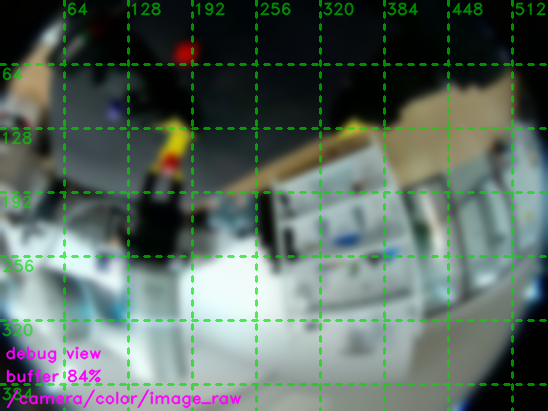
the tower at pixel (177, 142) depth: 0.29 m
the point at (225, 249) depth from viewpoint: 2.61 m
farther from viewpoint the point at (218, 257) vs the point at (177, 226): the point at (218, 257)
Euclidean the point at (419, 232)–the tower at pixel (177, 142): 3.12 m
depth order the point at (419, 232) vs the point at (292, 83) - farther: the point at (419, 232)
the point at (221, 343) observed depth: 2.15 m
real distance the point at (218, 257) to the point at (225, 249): 0.20 m
